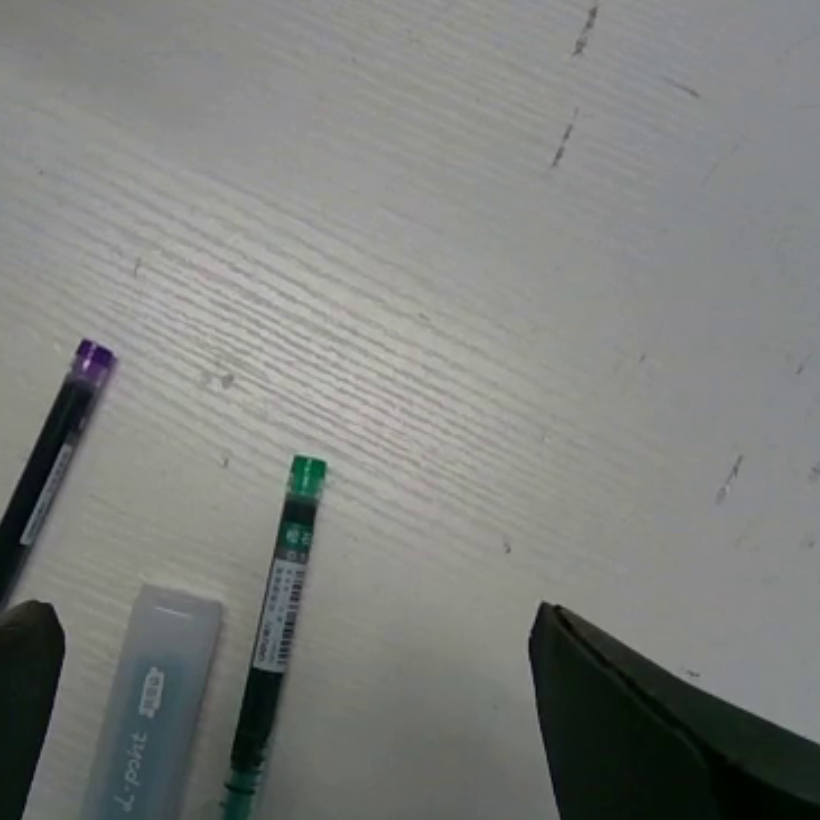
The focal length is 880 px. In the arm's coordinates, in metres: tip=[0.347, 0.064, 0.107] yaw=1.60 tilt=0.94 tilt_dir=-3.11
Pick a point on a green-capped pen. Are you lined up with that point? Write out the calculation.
Green-capped pen: pixel (267, 653)
Where the gripper would land if lowered straight down: (310, 606)
Error right in the picture: about -0.011 m
Error up in the picture: about -0.013 m
Picture right, in the arm's axes = (cos(yaw), sin(yaw)) = (cos(1.60), sin(1.60)) = (-0.029, 1.000)
Picture up, in the arm's axes = (-sin(yaw), cos(yaw)) = (-1.000, -0.029)
Move = error right * picture right + error up * picture up = -0.011 * (-0.029, 1.000) + (-0.013) * (-1.000, -0.029) = (0.013, -0.011) m
New position = tip + move = (0.347, 0.064) + (0.013, -0.011) = (0.360, 0.053) m
Distance to move = sqrt(0.013^2 + (-0.011)^2) = 0.017 m
Lined up (within 0.02 m)? 0.017 < 0.02, so yes
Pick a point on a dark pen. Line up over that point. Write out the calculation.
Dark pen: pixel (36, 489)
Where the gripper would land if lowered straight down: (310, 606)
Error right in the picture: about -0.075 m
Error up in the picture: about 0.032 m
Picture right, in the arm's axes = (cos(yaw), sin(yaw)) = (cos(1.60), sin(1.60)) = (-0.029, 1.000)
Picture up, in the arm's axes = (-sin(yaw), cos(yaw)) = (-1.000, -0.029)
Move = error right * picture right + error up * picture up = -0.075 * (-0.029, 1.000) + 0.032 * (-1.000, -0.029) = (-0.030, -0.076) m
New position = tip + move = (0.347, 0.064) + (-0.030, -0.076) = (0.317, -0.012) m
Distance to move = sqrt((-0.030)^2 + (-0.076)^2) = 0.082 m
Lined up before the move (within 0.02 m)? 0.082 >= 0.02, so no
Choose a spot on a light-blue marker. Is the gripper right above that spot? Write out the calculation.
Light-blue marker: pixel (135, 809)
Where the gripper would land if lowered straight down: (310, 606)
Error right in the picture: about -0.046 m
Error up in the picture: about -0.054 m
Picture right, in the arm's axes = (cos(yaw), sin(yaw)) = (cos(1.60), sin(1.60)) = (-0.029, 1.000)
Picture up, in the arm's axes = (-sin(yaw), cos(yaw)) = (-1.000, -0.029)
Move = error right * picture right + error up * picture up = -0.046 * (-0.029, 1.000) + (-0.054) * (-1.000, -0.029) = (0.055, -0.044) m
New position = tip + move = (0.347, 0.064) + (0.055, -0.044) = (0.402, 0.020) m
Distance to move = sqrt(0.055^2 + (-0.044)^2) = 0.070 m
Lined up (within 0.02 m)? 0.070 >= 0.02, so no
